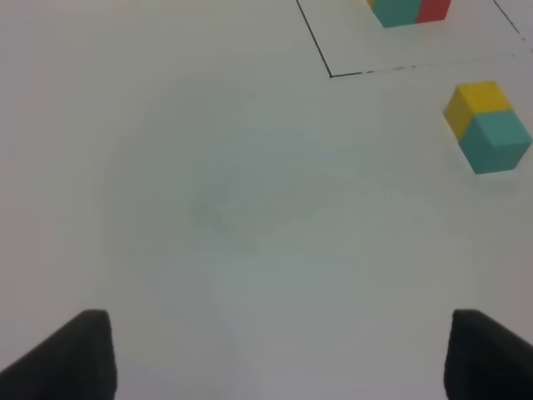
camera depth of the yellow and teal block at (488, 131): 44.5 cm
